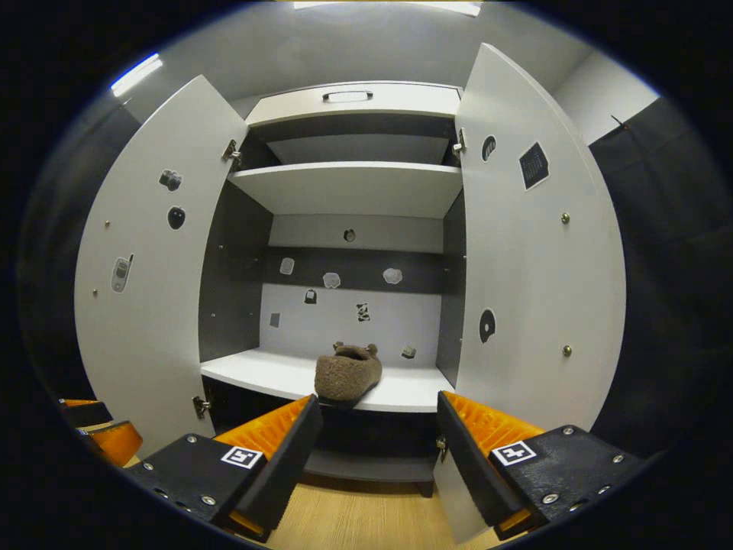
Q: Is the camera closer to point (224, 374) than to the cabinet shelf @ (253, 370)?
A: yes
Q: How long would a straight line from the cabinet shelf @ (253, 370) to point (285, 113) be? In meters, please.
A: 0.635
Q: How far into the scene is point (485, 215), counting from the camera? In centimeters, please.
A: 27.4
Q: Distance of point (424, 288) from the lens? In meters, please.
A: 0.631
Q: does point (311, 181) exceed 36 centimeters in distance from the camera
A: yes
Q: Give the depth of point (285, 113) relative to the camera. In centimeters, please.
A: 41.3
